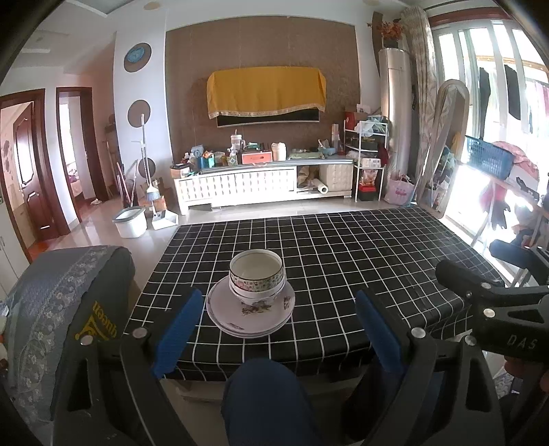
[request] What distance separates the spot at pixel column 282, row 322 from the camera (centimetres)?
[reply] around 37.3 centimetres
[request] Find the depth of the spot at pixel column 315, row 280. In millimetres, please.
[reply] around 513 millimetres
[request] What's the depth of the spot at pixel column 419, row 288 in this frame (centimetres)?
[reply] around 44.5 centimetres
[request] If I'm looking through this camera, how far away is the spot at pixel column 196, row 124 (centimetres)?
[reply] around 186.8 centimetres
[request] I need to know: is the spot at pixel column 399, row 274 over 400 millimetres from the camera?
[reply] yep
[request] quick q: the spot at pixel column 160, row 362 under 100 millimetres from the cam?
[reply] yep
